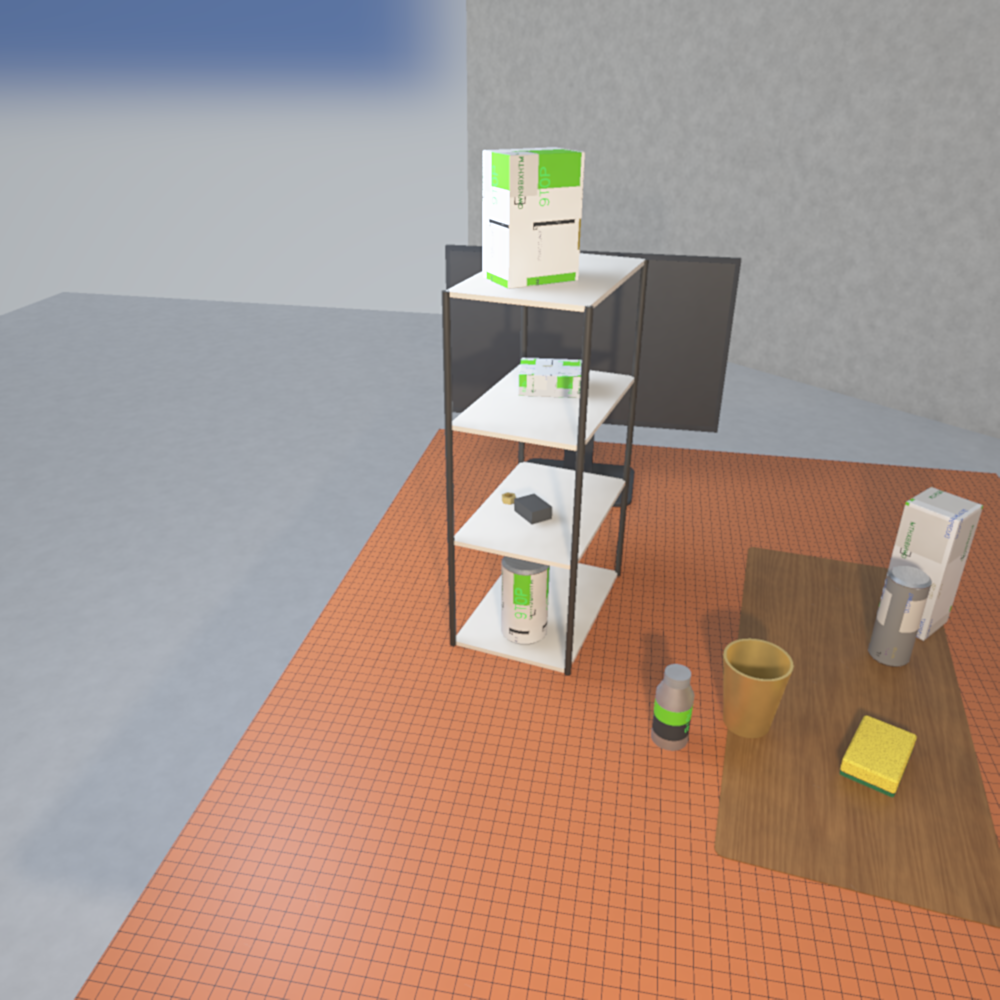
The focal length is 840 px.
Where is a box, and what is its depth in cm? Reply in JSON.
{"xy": [936, 548], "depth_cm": 114.4}
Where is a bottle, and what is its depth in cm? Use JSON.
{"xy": [673, 709], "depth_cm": 97.7}
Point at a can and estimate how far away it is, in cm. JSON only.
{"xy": [524, 600], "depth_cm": 113.6}
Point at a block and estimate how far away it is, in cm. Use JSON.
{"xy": [533, 508], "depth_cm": 114.5}
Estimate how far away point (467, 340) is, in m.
1.542
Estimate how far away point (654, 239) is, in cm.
496.1
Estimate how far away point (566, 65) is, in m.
5.049
